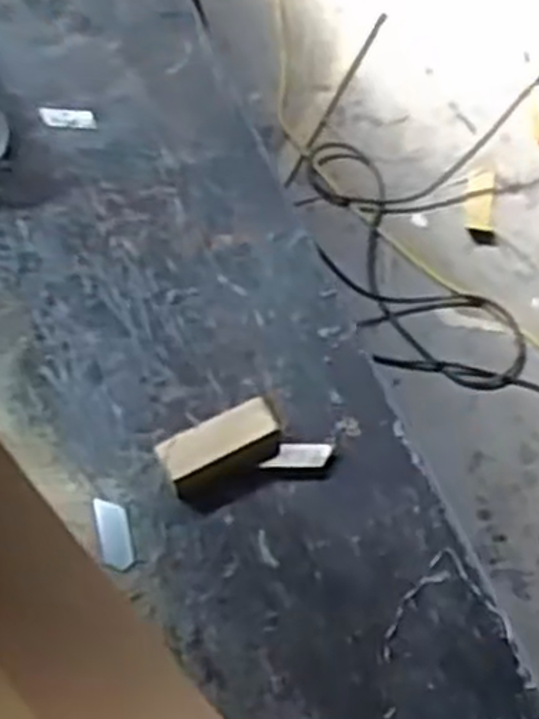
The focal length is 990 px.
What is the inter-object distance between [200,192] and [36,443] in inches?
9.12

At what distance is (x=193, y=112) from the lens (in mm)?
805

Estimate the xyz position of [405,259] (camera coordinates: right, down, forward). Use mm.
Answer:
(224, -161, 1655)

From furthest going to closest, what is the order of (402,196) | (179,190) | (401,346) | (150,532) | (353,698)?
1. (402,196)
2. (401,346)
3. (179,190)
4. (150,532)
5. (353,698)

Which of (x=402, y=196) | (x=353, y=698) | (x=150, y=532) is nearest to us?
(x=353, y=698)

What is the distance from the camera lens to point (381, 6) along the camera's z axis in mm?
1959

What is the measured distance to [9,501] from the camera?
1.839ft

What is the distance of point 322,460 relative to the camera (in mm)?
654

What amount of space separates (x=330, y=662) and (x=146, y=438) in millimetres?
195

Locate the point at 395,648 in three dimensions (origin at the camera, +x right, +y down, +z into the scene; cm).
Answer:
(7.6, 17.5, 58.1)

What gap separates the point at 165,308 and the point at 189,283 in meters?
0.026

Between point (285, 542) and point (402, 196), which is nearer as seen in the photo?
point (285, 542)

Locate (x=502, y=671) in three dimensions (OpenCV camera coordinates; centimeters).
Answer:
(14.0, 18.6, 56.8)

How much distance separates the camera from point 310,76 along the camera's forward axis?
1.871m

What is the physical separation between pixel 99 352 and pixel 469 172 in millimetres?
1200

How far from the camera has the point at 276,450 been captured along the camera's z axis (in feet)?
2.093

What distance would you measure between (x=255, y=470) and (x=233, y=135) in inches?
11.34

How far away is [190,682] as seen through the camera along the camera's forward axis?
0.545 m

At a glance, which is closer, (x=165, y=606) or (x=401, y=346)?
(x=165, y=606)

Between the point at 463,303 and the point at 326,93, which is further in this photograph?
the point at 326,93

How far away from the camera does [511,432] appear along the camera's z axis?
1487mm

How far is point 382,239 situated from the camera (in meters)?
1.666

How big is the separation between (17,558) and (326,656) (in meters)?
0.191
